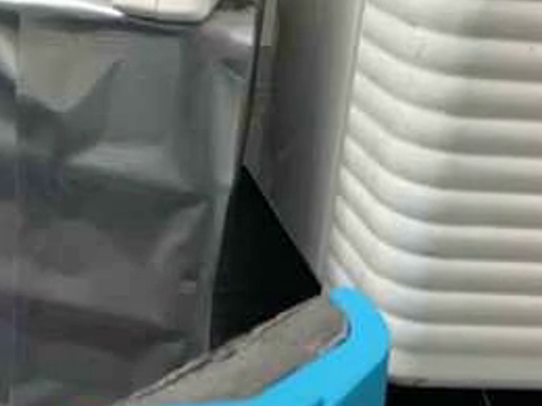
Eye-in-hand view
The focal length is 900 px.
Q1. distance from camera to the taped block at (53, 196) in centimeters? No need to be exact.
A1. 21 centimeters

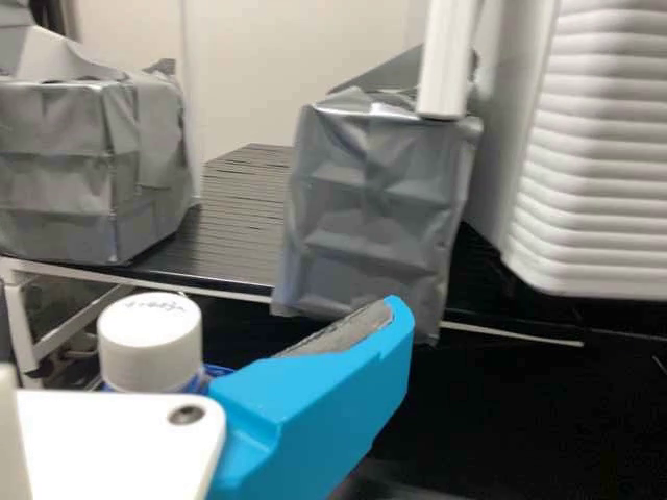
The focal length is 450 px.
Q2. distance from camera to the cap at (149, 339) in centimeters? No need to be exact.
A2. 18 centimeters

